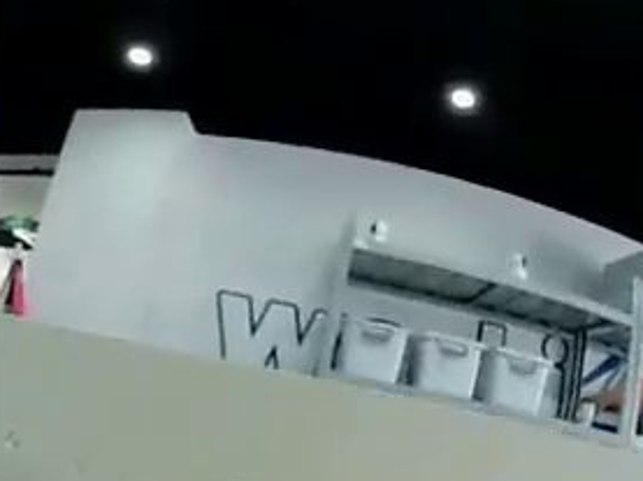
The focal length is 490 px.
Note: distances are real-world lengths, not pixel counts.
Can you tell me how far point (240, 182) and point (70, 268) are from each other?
3.481ft

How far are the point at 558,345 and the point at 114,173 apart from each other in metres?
2.728

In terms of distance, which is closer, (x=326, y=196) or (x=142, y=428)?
(x=142, y=428)

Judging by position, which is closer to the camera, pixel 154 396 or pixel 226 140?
pixel 154 396

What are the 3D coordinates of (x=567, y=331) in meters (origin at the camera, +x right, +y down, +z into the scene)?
(1.474, 0.418, 2.623)

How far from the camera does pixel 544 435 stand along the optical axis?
0.420 ft

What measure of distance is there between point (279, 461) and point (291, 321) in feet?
8.085

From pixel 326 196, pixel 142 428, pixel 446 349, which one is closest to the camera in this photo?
pixel 142 428

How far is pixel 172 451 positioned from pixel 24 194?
3.867 meters

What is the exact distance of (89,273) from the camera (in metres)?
2.402

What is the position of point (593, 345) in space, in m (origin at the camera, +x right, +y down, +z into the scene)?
(1.684, 0.489, 2.633)

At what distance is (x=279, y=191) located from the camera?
9.130ft

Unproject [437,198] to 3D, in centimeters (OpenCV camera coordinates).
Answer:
(68.5, -26.8, 285.0)

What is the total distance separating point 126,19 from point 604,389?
3.345 meters

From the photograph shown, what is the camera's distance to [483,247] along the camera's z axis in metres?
2.767

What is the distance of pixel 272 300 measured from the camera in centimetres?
257.7

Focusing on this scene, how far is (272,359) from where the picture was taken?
2491 millimetres

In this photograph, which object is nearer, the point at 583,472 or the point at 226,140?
the point at 583,472

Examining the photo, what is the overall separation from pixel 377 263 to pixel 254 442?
6.984 ft

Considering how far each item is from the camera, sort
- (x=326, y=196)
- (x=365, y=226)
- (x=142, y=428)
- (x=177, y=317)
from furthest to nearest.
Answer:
(x=326, y=196), (x=177, y=317), (x=365, y=226), (x=142, y=428)

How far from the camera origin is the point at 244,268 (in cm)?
261.9

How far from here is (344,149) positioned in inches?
116.66

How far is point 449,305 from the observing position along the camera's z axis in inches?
103.59
